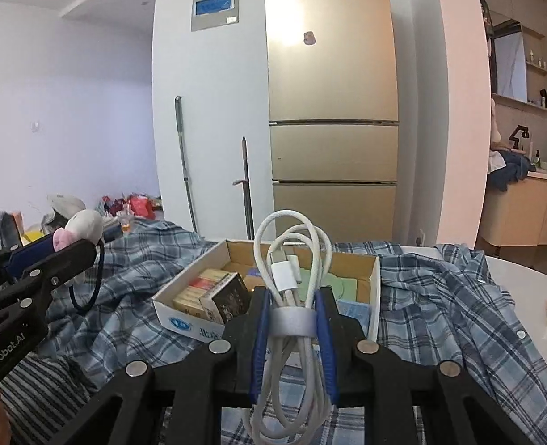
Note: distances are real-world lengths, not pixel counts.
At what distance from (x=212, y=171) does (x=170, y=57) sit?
87.0cm

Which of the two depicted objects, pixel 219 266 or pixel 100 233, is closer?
pixel 100 233

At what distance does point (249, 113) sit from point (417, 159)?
3.423ft

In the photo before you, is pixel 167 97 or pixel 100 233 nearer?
pixel 100 233

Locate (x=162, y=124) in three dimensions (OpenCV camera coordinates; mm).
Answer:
(-765, -668, 1687)

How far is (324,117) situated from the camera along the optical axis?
1014 mm

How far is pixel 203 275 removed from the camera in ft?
1.203

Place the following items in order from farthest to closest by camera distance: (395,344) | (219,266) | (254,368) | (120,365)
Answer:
(219,266), (395,344), (120,365), (254,368)

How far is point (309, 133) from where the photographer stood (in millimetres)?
1050

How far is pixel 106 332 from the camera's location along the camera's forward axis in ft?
0.843

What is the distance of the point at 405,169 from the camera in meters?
1.501

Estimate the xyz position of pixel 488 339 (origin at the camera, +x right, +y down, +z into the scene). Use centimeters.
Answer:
(21.6, 12.0, 19.6)

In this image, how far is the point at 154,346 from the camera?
26.9cm

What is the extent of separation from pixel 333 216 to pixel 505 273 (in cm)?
82.1

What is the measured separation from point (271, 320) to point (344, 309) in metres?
0.195

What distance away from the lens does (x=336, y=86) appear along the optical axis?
0.962 m

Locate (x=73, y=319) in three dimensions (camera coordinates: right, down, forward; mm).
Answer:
(-261, 125, 270)

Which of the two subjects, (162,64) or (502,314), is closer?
(502,314)

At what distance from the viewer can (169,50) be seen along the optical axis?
1492 mm

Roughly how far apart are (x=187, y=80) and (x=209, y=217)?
0.943 m

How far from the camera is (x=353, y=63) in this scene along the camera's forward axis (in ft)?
2.998

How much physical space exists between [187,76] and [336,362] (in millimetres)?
1862

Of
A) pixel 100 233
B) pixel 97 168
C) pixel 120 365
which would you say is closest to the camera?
pixel 100 233
